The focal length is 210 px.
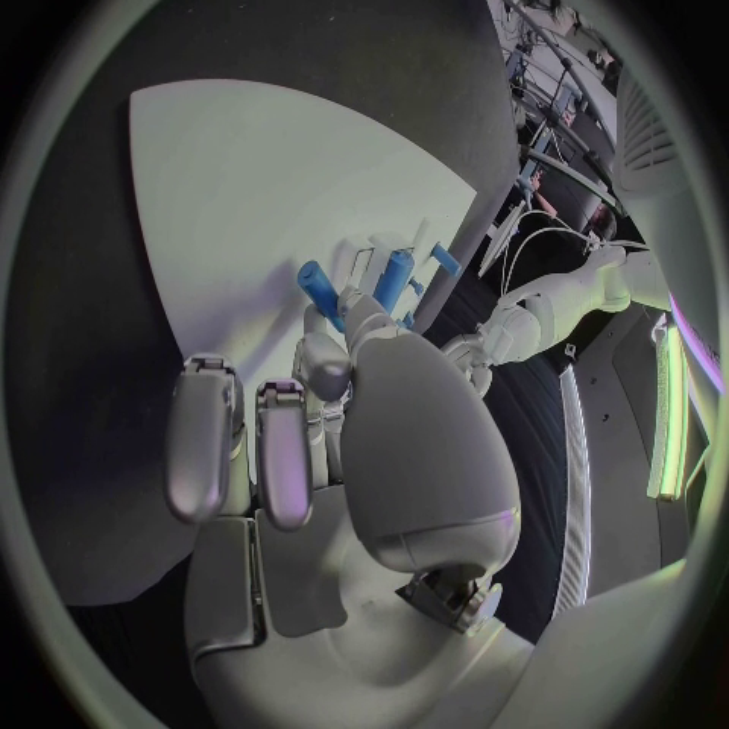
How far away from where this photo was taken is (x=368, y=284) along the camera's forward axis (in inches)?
6.64

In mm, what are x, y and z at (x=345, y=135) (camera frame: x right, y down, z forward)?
(-7, -94, 81)

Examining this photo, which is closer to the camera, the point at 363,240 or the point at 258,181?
the point at 258,181

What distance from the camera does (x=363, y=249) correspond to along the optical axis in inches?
5.25

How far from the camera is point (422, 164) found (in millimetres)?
135

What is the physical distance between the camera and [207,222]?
0.062 m

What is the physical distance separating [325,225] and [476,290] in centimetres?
214.6

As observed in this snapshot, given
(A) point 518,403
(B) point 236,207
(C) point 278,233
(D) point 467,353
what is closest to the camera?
(B) point 236,207

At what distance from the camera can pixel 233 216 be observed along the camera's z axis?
0.227ft

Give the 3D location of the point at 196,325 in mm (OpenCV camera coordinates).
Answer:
(-82, -15, 83)

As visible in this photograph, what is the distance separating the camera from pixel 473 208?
0.973 ft

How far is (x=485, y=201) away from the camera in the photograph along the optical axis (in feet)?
1.062

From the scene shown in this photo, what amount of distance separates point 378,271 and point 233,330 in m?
0.114

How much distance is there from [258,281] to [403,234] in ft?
0.471

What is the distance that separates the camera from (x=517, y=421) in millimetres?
1203

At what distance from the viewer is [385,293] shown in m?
0.175

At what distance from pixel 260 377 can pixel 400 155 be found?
0.170m

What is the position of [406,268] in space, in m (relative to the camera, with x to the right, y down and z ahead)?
(0.039, -0.063, 0.159)

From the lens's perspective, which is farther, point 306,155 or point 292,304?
point 292,304

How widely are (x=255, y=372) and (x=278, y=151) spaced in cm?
12.0

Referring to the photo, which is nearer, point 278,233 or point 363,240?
point 278,233

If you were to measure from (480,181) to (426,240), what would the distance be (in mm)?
167

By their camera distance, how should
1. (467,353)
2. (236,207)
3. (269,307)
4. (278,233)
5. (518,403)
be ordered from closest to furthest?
(236,207) → (278,233) → (269,307) → (467,353) → (518,403)
